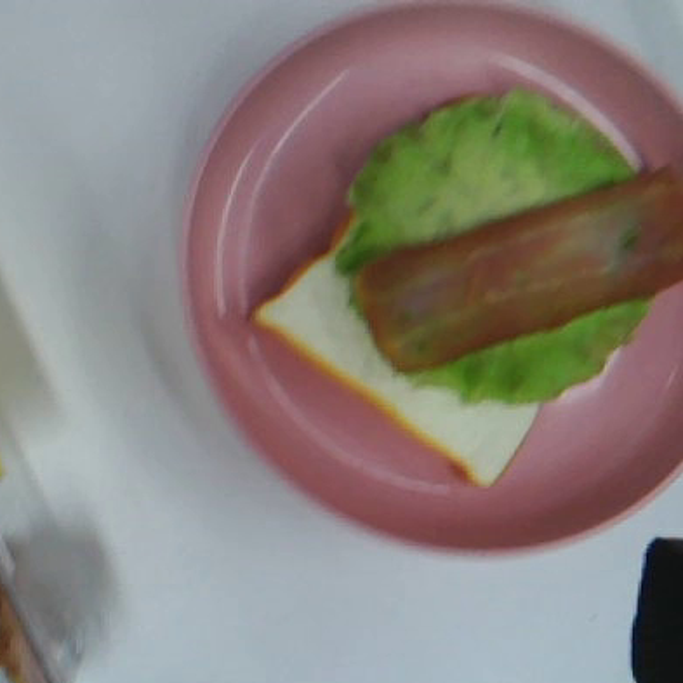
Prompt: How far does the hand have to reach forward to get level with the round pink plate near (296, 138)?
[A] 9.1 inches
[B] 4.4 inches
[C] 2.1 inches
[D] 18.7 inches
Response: A

